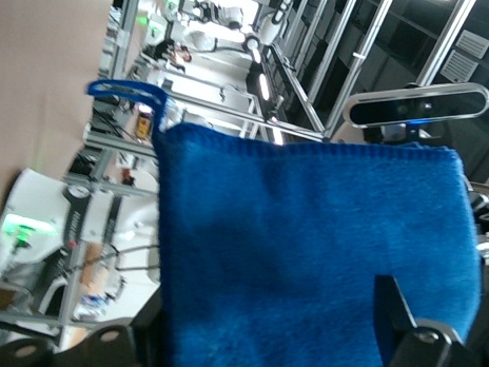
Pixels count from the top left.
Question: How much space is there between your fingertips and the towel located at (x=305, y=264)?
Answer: 1.1 inches

